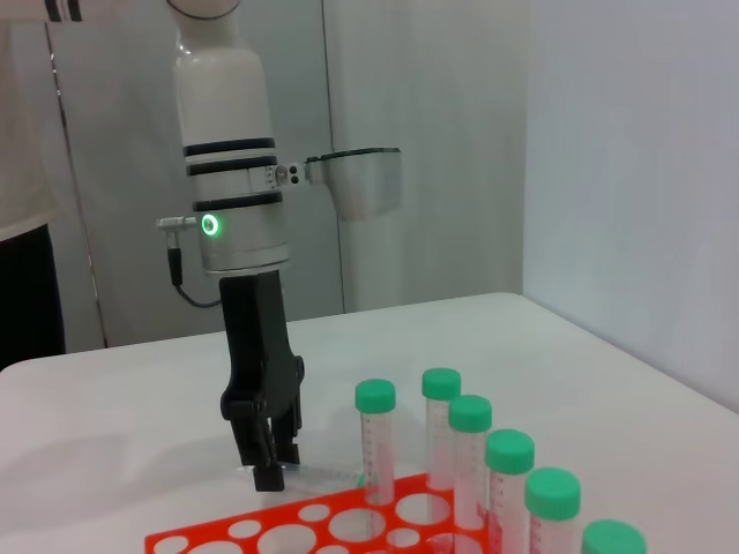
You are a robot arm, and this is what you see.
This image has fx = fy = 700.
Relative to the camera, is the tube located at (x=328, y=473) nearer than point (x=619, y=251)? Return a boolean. True
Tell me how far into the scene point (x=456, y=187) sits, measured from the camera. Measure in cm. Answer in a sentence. Relative to the camera, point (x=456, y=187) sits at a depth of 130.9 cm.
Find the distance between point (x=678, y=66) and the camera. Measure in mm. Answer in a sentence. The z-distance from the camera to point (x=678, y=66) is 611 mm.
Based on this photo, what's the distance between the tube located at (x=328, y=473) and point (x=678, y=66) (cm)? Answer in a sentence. distance from the tube located at (x=328, y=473) to point (x=678, y=66) is roughly 45.2 cm
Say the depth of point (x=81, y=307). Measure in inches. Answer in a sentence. From where the picture was taken, point (x=81, y=307) is about 76.8 in away.
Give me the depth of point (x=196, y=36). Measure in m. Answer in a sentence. The range from the camera to point (x=196, y=36) is 0.388 m.
